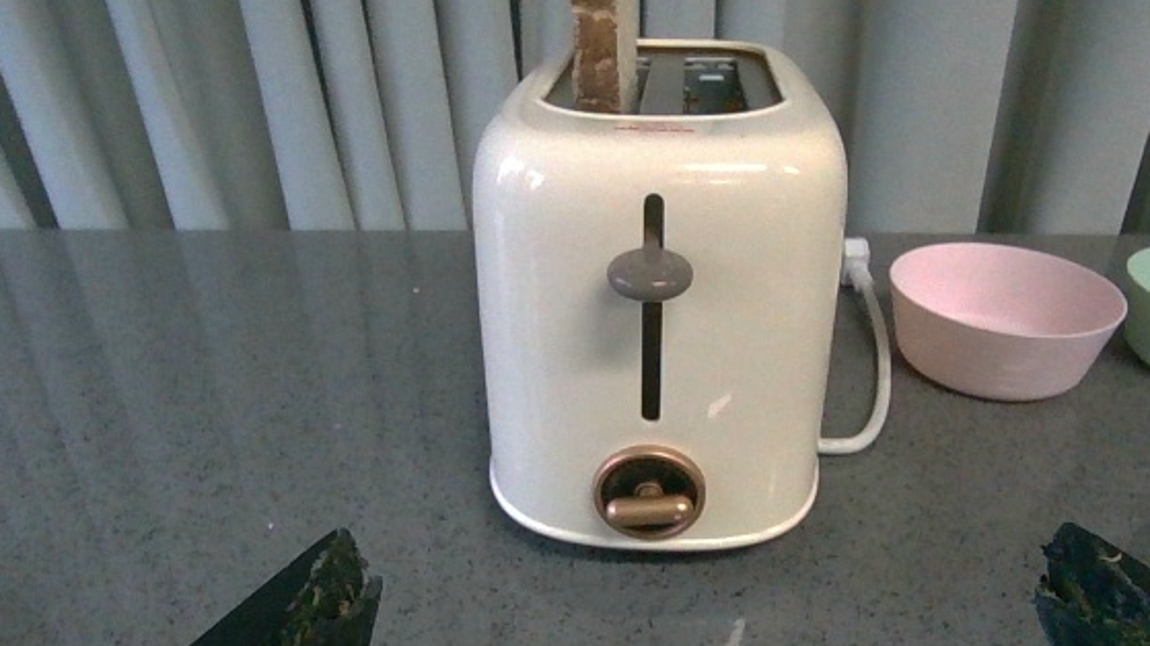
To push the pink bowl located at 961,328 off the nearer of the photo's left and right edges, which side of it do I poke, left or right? Left.
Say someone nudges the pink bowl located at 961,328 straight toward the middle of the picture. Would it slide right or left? Left.
